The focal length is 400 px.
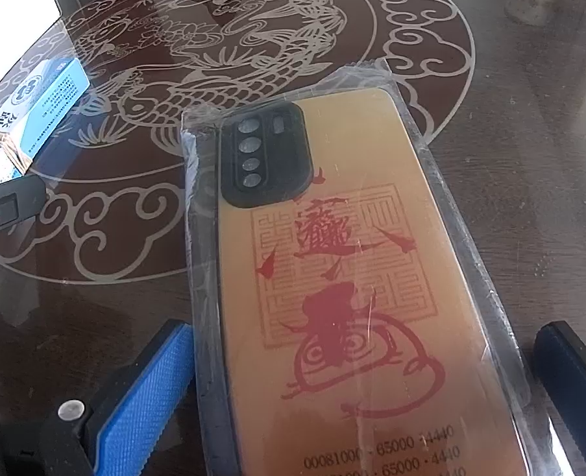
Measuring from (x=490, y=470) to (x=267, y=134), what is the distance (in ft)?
0.414

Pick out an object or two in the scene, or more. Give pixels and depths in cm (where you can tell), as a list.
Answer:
- clear plastic bag (356, 302)
- box (32, 115): 17.9 cm

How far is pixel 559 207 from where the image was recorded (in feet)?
0.420

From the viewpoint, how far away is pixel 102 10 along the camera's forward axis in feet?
0.957

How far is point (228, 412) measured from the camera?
4.02 inches

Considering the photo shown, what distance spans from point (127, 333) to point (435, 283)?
10.3 cm

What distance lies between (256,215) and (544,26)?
0.740ft

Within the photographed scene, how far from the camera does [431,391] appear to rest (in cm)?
8.8

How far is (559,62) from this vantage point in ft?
0.569

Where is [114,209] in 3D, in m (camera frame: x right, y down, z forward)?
(-0.077, -0.011, 0.160)

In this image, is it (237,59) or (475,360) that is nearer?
(475,360)

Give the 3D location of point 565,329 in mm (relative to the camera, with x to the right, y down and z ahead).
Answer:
(74, 27, 90)

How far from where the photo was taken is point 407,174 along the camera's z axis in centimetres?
12.0

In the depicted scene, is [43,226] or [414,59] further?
[414,59]

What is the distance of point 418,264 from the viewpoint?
0.344ft

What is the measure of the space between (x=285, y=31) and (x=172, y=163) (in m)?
0.109

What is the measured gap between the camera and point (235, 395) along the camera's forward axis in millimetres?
97
